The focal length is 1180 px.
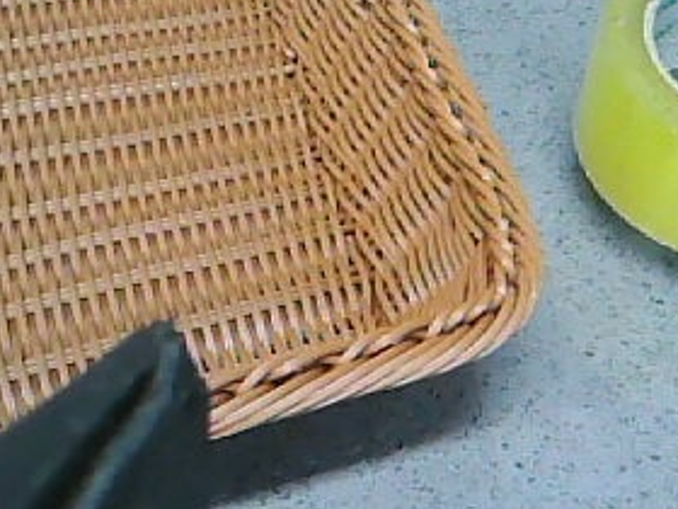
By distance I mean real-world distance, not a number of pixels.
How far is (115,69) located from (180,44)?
0.086 ft

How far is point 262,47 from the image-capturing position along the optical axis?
455 millimetres

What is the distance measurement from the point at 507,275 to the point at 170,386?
0.217 m

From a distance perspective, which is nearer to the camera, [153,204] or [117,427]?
[117,427]

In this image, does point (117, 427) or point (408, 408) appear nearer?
point (117, 427)

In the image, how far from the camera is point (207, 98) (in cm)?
43.5

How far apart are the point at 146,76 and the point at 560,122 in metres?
0.154

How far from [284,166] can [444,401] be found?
10.1cm

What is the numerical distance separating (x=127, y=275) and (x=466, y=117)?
0.118 m

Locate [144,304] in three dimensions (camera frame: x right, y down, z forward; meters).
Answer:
(-0.059, 0.015, 0.377)

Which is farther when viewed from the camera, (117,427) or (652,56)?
(652,56)

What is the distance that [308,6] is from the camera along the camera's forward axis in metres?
0.439

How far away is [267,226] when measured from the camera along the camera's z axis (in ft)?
1.296

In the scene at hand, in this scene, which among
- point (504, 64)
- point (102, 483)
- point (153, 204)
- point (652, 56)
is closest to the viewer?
point (102, 483)

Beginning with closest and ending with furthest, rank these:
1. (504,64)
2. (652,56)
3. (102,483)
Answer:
1. (102,483)
2. (652,56)
3. (504,64)

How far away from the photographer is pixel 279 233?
0.394 meters

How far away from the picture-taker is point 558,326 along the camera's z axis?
38.4 centimetres

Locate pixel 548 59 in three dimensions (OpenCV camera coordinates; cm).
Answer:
(8.3, -7.8, 46.5)

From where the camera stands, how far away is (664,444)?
35.7 centimetres

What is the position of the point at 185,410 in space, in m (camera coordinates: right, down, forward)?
(-0.013, 0.014, 0.109)

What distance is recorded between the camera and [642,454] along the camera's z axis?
35.5 centimetres

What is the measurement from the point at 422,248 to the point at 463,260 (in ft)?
0.076

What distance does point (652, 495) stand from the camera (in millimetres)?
347
